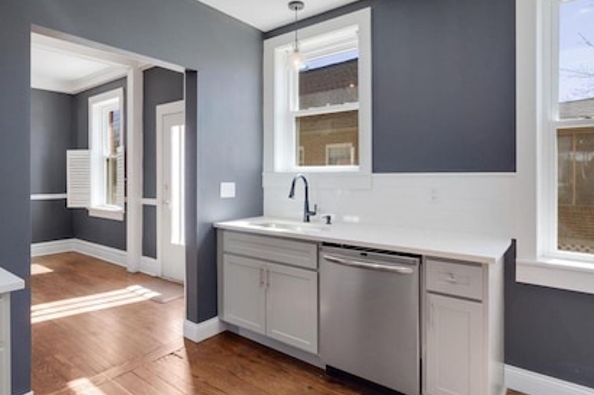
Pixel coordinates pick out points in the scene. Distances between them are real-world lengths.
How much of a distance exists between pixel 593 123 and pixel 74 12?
312cm

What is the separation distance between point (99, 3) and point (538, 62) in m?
2.73

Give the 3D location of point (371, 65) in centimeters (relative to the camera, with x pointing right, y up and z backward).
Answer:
(56, 105, -303)

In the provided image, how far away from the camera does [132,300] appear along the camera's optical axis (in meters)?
3.84

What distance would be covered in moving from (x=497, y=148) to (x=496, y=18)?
84 cm

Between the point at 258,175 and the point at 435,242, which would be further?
the point at 258,175

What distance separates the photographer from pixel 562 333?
243 cm

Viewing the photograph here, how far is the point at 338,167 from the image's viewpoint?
10.9 feet

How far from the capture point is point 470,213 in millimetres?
2671

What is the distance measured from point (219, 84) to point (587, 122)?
8.21ft

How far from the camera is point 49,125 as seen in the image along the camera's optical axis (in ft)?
19.0

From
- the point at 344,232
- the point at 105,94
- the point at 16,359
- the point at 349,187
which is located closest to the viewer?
the point at 16,359

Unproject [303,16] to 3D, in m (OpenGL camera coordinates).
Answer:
(0.04, 1.60, -3.29)

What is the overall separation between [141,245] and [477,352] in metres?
4.19

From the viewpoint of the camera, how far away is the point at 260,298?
2849 mm

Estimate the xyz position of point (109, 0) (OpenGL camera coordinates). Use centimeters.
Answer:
(-123, 128, -227)

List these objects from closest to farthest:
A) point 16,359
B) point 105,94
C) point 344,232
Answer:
point 16,359
point 344,232
point 105,94

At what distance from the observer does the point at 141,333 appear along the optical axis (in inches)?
120

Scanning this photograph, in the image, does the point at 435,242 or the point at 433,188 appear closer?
the point at 435,242

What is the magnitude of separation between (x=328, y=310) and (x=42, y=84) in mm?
5939

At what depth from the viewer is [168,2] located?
8.74ft

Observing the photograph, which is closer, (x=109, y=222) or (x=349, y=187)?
(x=349, y=187)

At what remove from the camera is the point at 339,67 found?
3.31 m
